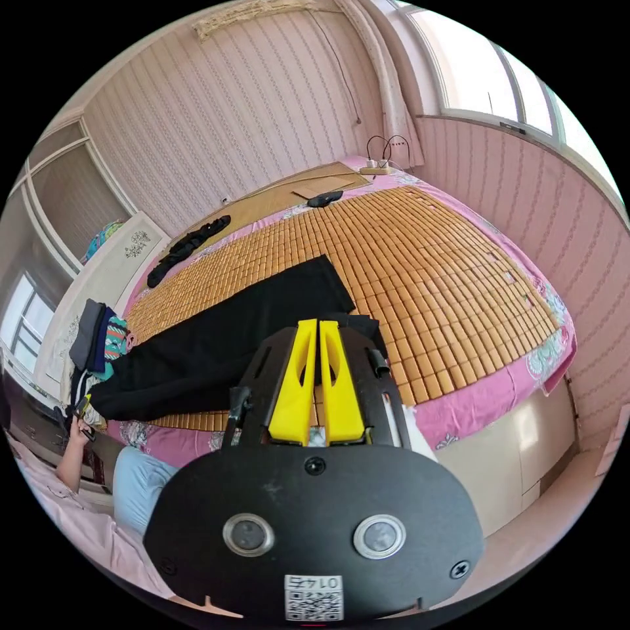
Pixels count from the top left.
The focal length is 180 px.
Of the two, the surface at (430,354) and the surface at (159,252), the farther is the surface at (159,252).
The camera is separated from the surface at (234,199) by 160.3cm.
The segment joining the surface at (186,455) and the surface at (345,307) has a length of 58.6cm.
From where the picture was taken, the surface at (429,346) is about 33.3cm away.
As the crow flies, the surface at (234,199) to the surface at (159,252) is 103.8cm.
Looking through the camera, the surface at (345,307) is about 44.3cm away.
Measured from the camera, the surface at (186,455) is 33.8cm away.
